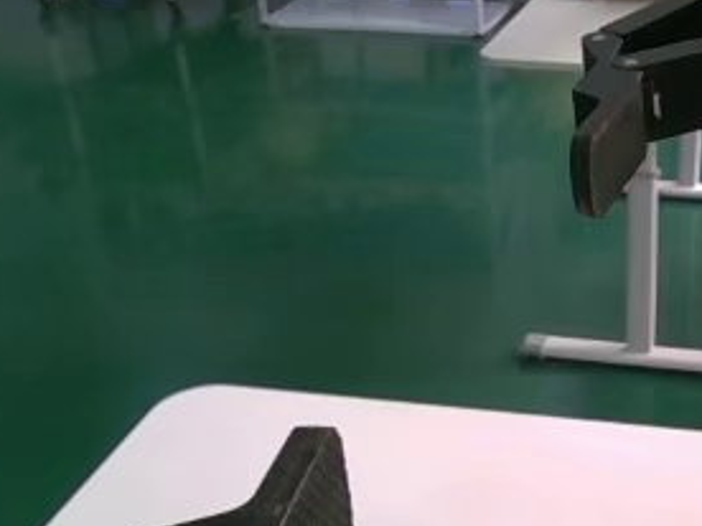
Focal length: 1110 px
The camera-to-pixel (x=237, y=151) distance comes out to 3.58 m.
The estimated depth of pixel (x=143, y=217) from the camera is 3.22 m.
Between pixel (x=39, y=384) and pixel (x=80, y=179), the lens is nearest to pixel (x=39, y=384).
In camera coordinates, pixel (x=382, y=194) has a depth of 3.23 m.
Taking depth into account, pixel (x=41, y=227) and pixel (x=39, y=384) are 0.79 m apart.
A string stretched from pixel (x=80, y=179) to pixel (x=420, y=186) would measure 0.97 m.
